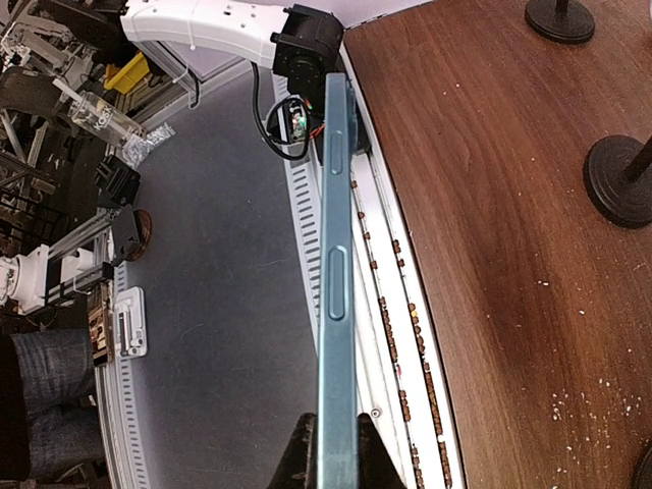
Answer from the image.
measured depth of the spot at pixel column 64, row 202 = 2220 mm
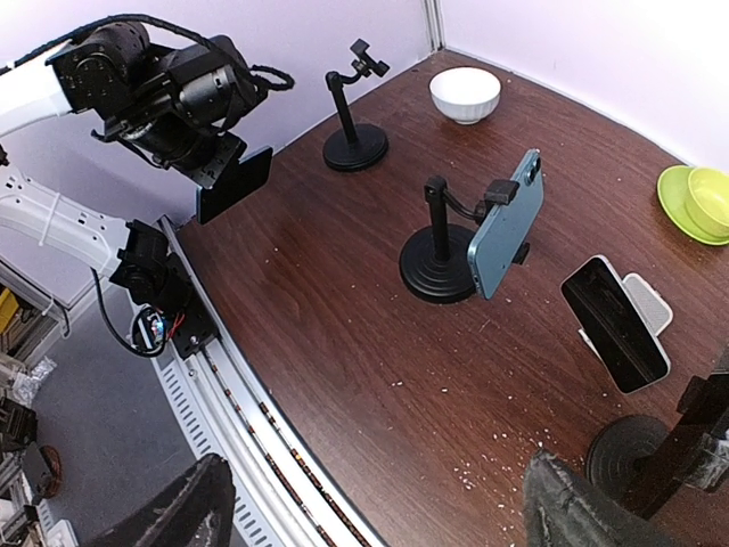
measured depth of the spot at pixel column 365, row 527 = 341 mm
